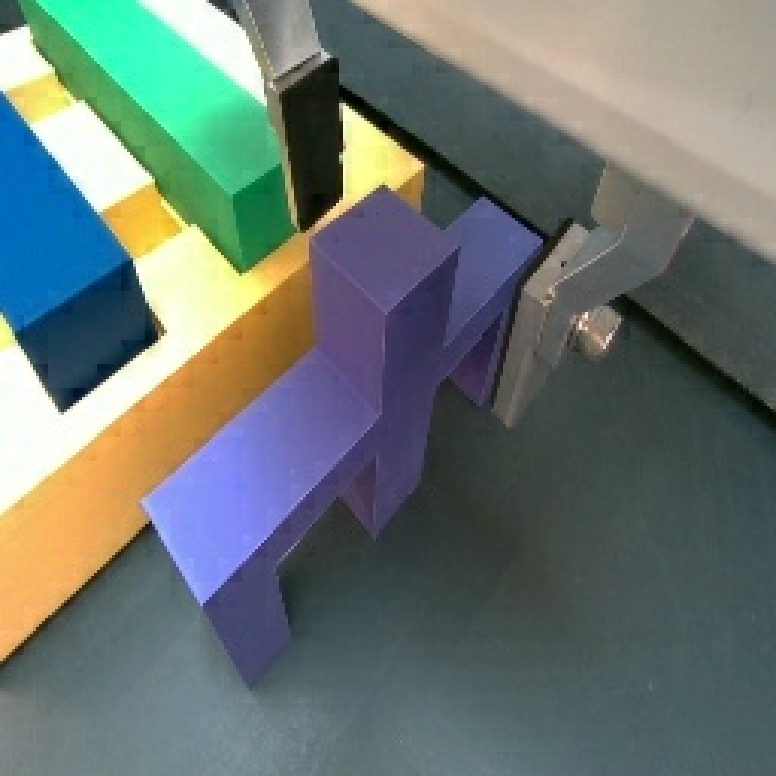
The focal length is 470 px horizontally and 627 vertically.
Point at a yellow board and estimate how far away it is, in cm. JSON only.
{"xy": [74, 483], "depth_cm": 15.3}
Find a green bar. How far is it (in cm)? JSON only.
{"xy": [207, 147], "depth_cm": 18.1}
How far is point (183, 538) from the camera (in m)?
0.123
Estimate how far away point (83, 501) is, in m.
0.159
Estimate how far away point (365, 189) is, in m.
0.217
